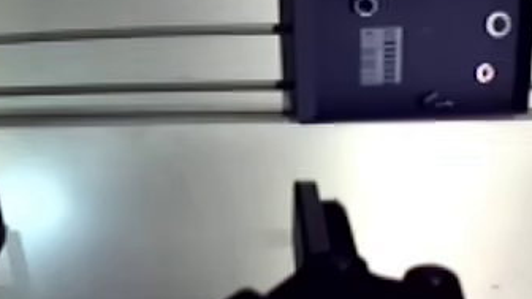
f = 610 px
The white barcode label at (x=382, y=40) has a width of 0.04 metres.
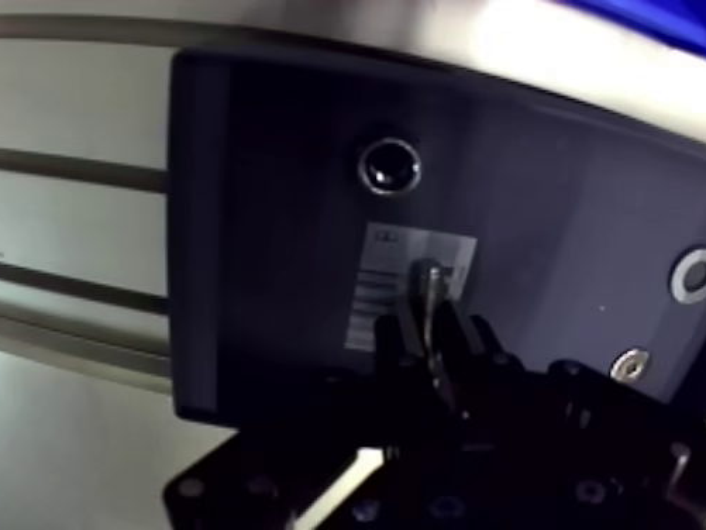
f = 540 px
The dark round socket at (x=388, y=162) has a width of 0.02 metres.
